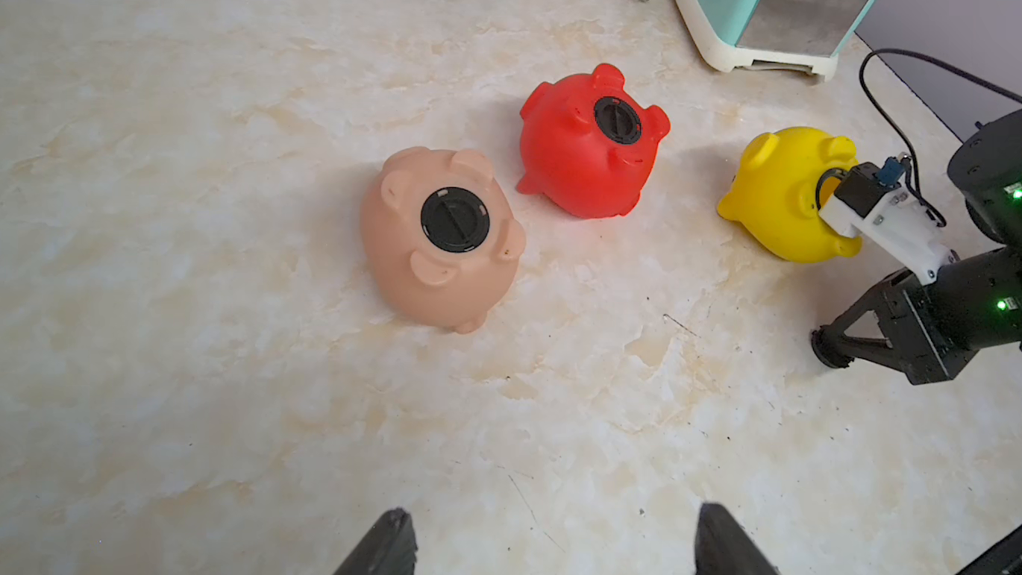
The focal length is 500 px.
In image terms, the vertical direction the red piggy bank at <590, 139> must move to reach the peach-pink piggy bank at <441, 230> is down.
To place the yellow piggy bank at <769, 202> at the red piggy bank at <590, 139>, the robot would have to move it horizontally to the left in the image.
The displacement taking the peach-pink piggy bank at <441, 230> to the yellow piggy bank at <769, 202>, expressed in the camera's left/right, up/down and forward/back, is 10.4 in right, 1.1 in up and 5.2 in forward.
